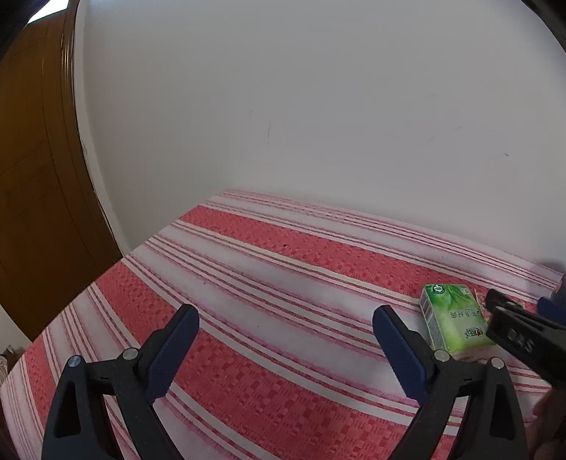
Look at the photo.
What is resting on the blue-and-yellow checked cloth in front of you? The cloth is actually red and white striped; a small green-topped pack is on it.
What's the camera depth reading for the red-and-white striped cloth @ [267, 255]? 27.8 cm
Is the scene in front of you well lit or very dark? Well lit
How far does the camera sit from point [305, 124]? 33.3 cm
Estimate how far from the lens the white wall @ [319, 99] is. 30.1 cm
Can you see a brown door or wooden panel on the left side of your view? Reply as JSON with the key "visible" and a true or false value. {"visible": true}
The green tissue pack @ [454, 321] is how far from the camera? 13.9 cm
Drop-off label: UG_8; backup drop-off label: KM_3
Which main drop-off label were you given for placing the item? The main drop-off label is UG_8.
